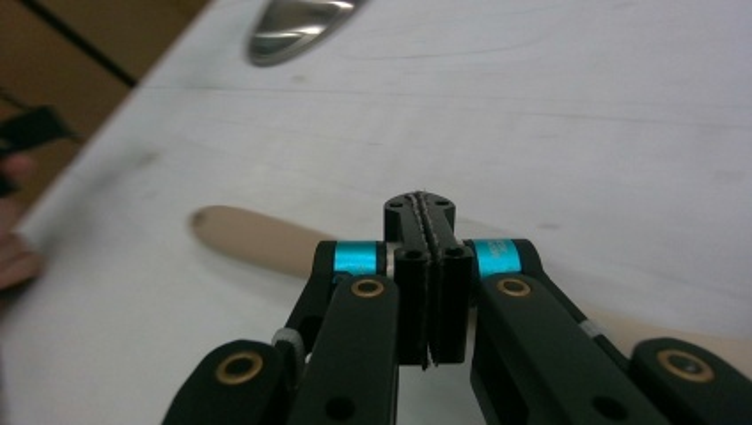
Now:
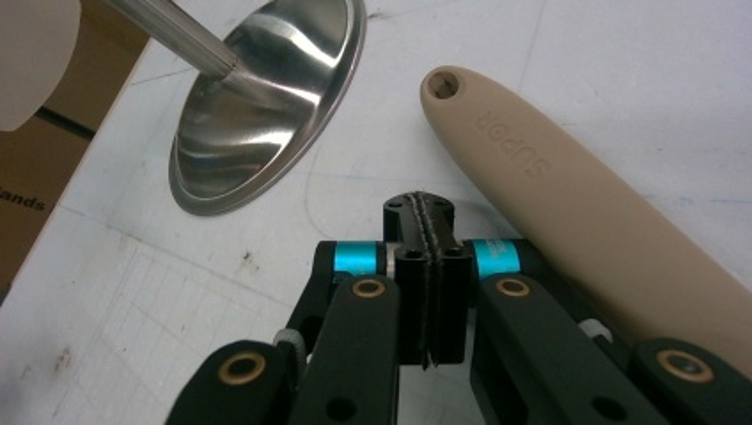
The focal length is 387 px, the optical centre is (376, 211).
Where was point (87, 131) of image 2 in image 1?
[131, 82]
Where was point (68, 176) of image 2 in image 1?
[106, 119]
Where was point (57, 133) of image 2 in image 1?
[105, 78]
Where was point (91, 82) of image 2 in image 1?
[144, 39]
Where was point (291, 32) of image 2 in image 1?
out of view
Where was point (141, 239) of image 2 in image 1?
[216, 88]
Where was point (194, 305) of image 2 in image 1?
[256, 107]
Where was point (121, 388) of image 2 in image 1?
[197, 157]
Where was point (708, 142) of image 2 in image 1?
out of view
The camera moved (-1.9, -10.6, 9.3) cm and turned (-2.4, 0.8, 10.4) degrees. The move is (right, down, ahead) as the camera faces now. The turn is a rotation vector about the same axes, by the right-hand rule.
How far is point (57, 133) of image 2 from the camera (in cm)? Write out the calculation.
Match in image 1: (105, 78)
Lens distortion: small
Corrected for the turn = (105, 78) rotated by (2.4, -0.8, -10.4) degrees = (72, 111)
Shift in y = 111 - 133 = -22 px
Pixels from centre = 111 - 211 = -100 px
Depth = (focal length · move down - pixels from centre · move ahead) / shift = (387 · (-10.6) - (-100) · 9.3) / (-22) = (-4102.2 - (-930)) / (-22) = -3172.2 / (-22) = 144.2 cm
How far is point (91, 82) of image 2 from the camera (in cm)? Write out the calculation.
Match in image 1: (144, 39)
Lens distortion: small
Corrected for the turn = (144, 39) rotated by (2.4, -0.8, -10.4) degrees = (103, 64)
Shift in y = 64 - 82 = -18 px
Pixels from centre = 64 - 211 = -147 px
Depth = (focal length · move down - pixels from centre · move ahead) / shift = (387 · (-10.6) - (-147) · 9.3) / (-18) = (-4102.2 - (-1367.1)) / (-18) = -2735.1 / (-18) = 151.9 cm
